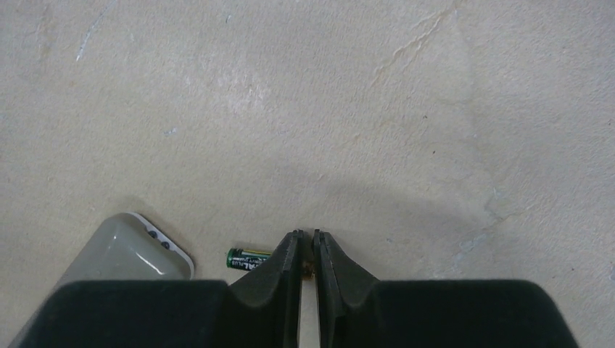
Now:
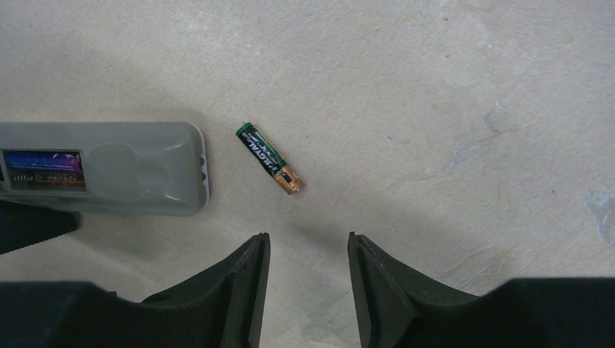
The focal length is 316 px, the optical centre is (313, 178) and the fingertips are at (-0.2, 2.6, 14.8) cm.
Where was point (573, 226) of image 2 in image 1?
[601, 301]
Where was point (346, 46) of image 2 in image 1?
[327, 157]
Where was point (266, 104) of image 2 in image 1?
[256, 224]
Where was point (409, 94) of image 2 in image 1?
[401, 194]
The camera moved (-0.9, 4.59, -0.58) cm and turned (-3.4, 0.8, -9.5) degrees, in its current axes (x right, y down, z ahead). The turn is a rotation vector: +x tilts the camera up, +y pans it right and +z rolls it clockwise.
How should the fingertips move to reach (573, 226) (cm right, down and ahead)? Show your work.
In image 1: (601, 301)
Lens distortion: small
With the camera's turn undone = (601, 301) rotated by (3.4, -0.8, 9.5) degrees = (564, 322)
Disparity in y = 322 - 226 = 96 px
Pixels from centre = 322 - 178 = 144 px
Depth = (focal length * move down - pixels from centre * move ahead) / disparity = (316 * 4.59 - 144 * (-0.58)) / 96 = (1450.44 - (-83.52)) / 96 = 1533.96 / 96 = 16.0 cm
Right of the camera ≈ 13.4 cm
Down from the camera ≈ 2.5 cm
From the fingertips = (right, down, depth) - fingertips = (13.4, 2.5, 16.0) - (-0.2, 2.6, 14.8) = (13.6, -0.1, 1.2) cm
Would closing now pinch that exact spot? no
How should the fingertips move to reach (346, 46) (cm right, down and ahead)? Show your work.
In image 1: (327, 157)
Lens distortion: small
With the camera's turn undone = (327, 157) rotated by (3.4, -0.8, 9.5) degrees = (328, 140)
Disparity in y = 140 - 46 = 94 px
Pixels from centre = 140 - 178 = -38 px
Depth = (focal length * move down - pixels from centre * move ahead) / disparity = (316 * 4.59 - (-38) * (-0.58)) / 94 = (1450.44 - 22.04) / 94 = 1428.4 / 94 = 15.2 cm
Right of the camera = (x - centre x) * depth / focal length = (346 - 313) * 15.2 / 316 = 1.6 cm
Down from the camera = (y - centre y) * depth / focal length = (46 - 178) * 15.2 / 316 = -6.3 cm
From the fingertips = (right, down, depth) - fingertips = (1.6, -6.3, 15.2) - (-0.2, 2.6, 14.8) = (1.8, -8.9, 0.4) cm
Would closing now pinch that exact spot? no
